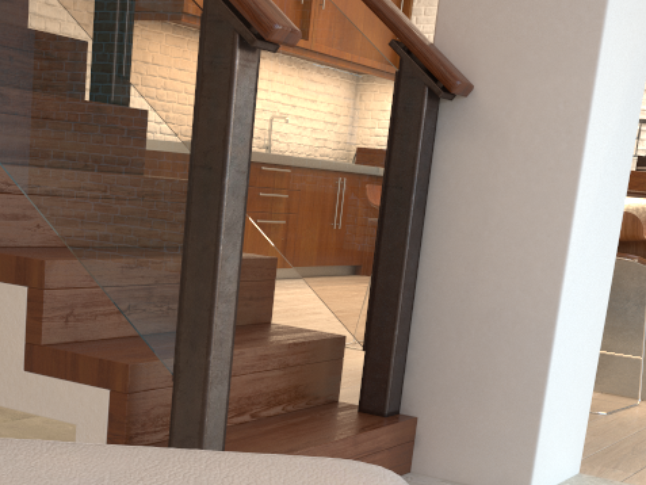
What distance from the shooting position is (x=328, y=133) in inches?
132

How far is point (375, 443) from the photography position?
305 cm

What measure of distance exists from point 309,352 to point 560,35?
1.00 m

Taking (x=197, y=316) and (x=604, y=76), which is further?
(x=604, y=76)

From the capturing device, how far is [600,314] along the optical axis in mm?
3427

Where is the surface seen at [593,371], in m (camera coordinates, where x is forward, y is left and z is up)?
(3.46, -0.78, -0.37)

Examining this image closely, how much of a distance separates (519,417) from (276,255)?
6.01 meters

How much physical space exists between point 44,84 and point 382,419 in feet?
4.04

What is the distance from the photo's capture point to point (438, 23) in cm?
326

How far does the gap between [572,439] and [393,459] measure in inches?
22.2

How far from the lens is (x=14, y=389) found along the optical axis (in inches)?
105

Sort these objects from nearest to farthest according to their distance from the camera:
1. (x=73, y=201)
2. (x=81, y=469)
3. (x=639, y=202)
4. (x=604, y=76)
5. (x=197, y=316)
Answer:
1. (x=81, y=469)
2. (x=197, y=316)
3. (x=73, y=201)
4. (x=604, y=76)
5. (x=639, y=202)

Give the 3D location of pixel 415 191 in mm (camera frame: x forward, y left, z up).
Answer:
(3188, -239, 125)

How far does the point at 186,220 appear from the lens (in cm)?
244

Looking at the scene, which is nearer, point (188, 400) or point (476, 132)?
point (188, 400)

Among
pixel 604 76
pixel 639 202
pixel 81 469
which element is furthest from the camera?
pixel 639 202

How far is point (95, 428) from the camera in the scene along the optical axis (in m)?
2.55

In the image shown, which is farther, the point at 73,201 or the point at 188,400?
the point at 73,201

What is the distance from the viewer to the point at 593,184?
318cm

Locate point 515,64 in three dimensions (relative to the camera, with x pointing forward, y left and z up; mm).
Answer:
(3161, -482, 434)

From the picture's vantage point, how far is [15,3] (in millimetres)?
2707

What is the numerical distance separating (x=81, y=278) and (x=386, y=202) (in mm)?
892

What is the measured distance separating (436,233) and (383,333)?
0.30 metres
